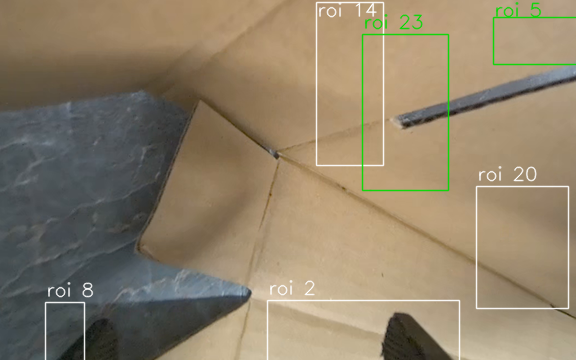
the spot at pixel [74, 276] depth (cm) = 10
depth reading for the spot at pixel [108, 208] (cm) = 11
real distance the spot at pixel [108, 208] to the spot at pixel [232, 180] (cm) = 4
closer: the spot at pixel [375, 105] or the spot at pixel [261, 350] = spot at pixel [375, 105]
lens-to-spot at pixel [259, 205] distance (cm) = 14
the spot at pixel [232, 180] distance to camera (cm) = 13
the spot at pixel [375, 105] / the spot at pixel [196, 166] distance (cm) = 6
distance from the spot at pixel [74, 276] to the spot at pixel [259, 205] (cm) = 6
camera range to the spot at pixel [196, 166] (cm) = 12
